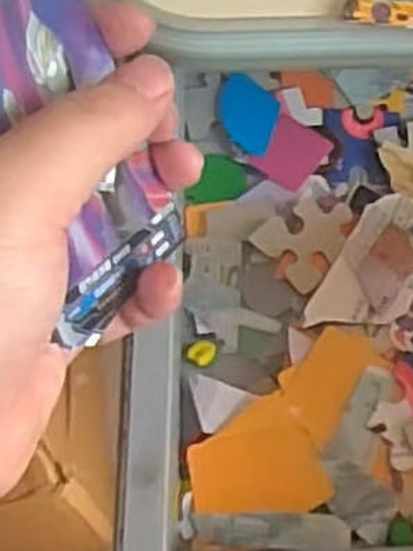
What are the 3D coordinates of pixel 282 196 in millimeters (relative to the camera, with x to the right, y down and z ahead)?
(34, -36, 402)

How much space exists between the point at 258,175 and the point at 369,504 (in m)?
0.152

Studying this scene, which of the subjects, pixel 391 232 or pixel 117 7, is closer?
pixel 117 7

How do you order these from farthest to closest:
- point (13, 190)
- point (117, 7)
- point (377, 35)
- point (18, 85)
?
1. point (377, 35)
2. point (117, 7)
3. point (18, 85)
4. point (13, 190)

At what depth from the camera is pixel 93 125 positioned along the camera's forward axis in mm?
202

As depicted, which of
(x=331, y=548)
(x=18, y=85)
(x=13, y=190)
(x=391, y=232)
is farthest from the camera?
(x=391, y=232)

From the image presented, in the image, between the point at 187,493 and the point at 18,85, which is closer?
the point at 18,85

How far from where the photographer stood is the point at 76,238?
230 mm

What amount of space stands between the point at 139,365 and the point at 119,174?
11.5cm

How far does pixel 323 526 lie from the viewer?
0.353m

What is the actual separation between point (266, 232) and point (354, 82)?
8.9cm

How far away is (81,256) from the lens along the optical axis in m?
0.232

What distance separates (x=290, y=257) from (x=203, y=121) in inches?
3.31

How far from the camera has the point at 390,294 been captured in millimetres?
380

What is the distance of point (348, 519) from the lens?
0.352 metres

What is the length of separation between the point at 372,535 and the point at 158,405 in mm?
96

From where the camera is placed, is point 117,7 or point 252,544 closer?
point 117,7

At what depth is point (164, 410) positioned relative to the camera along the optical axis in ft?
1.105

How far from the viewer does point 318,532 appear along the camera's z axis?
0.353 metres

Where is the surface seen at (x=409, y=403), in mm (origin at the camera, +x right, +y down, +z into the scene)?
(83, 52, 365)

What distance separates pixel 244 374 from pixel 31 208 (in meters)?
0.207

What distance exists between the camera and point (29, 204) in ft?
0.620

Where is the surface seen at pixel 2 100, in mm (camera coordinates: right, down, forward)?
(-49, -42, 212)
